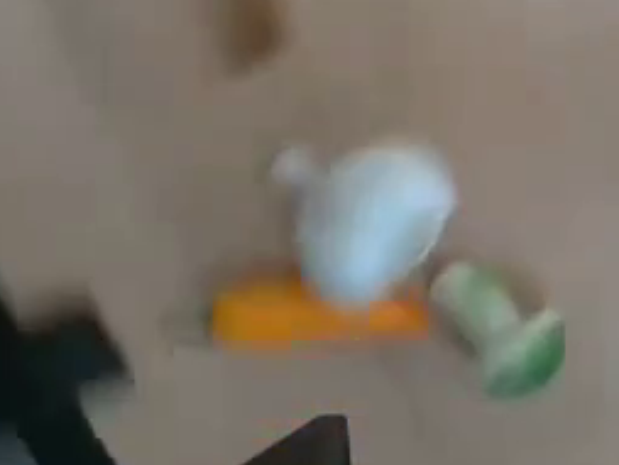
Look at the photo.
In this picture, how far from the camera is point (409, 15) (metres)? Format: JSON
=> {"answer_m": 0.176}
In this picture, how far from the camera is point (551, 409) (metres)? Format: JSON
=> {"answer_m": 0.204}
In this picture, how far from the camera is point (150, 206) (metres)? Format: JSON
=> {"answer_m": 0.196}
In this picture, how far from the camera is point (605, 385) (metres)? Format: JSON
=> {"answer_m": 0.200}
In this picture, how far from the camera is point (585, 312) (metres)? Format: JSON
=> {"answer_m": 0.194}
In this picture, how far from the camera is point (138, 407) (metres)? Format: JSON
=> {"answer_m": 0.215}
